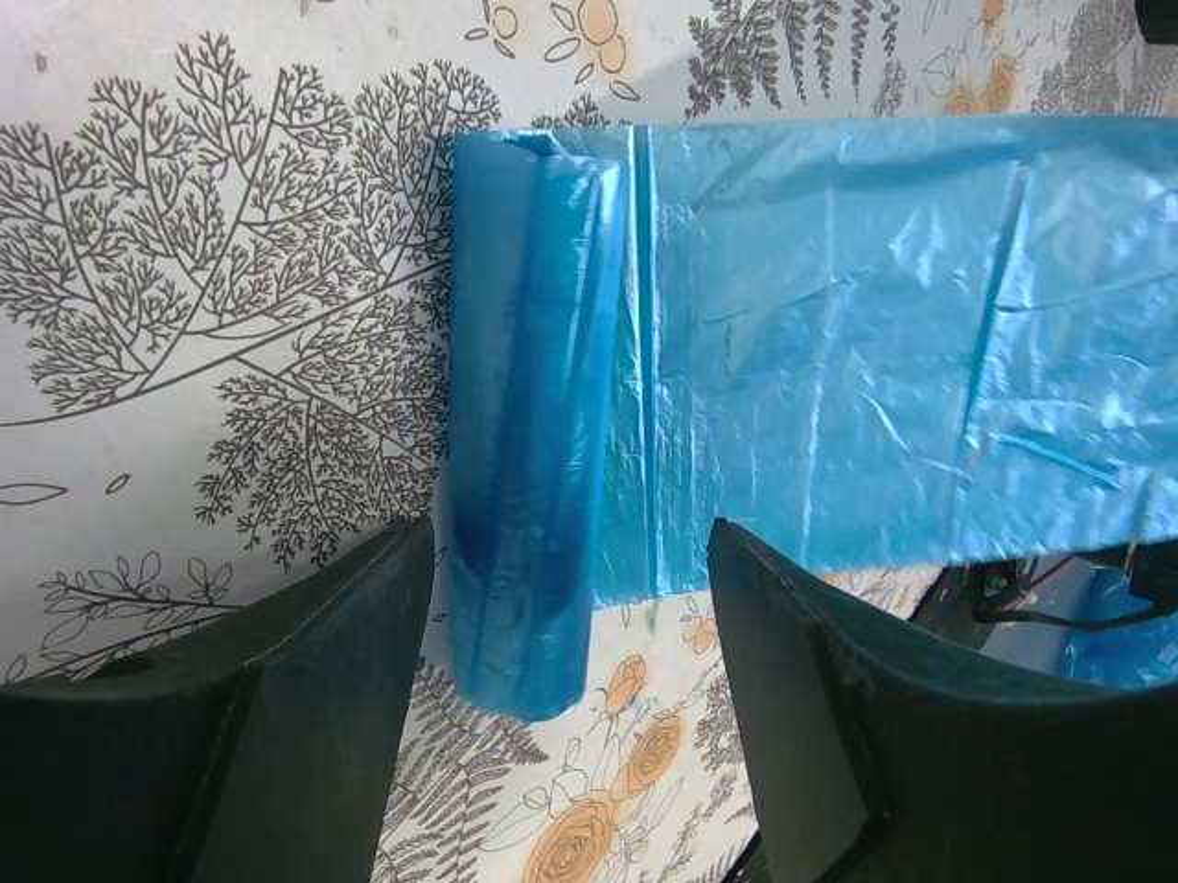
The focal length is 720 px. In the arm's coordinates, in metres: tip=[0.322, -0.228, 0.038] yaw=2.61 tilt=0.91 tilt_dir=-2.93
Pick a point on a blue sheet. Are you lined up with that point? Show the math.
Blue sheet: at (897, 341)
Where the gripper would land if lowered vertically: (567, 535)
Gap right in the image: about 0.076 m
Gap up in the image: about 0.036 m
Image right, in the arm's axes = (cos(yaw), sin(yaw)) = (cos(2.61), sin(2.61)) = (-0.862, 0.507)
Image up, in the arm's axes = (-sin(yaw), cos(yaw)) = (-0.507, -0.862)
Move = gap right * image right + gap up * image up = 0.076 * (-0.862, 0.507) + 0.036 * (-0.507, -0.862) = (-0.084, 0.007) m
New position = tip + move = (0.322, -0.228) + (-0.084, 0.007) = (0.238, -0.221) m
Distance to move = sqrt((-0.084)^2 + 0.007^2) = 0.084 m
Lined up (within 0.02 m)? 0.084 >= 0.02, so no
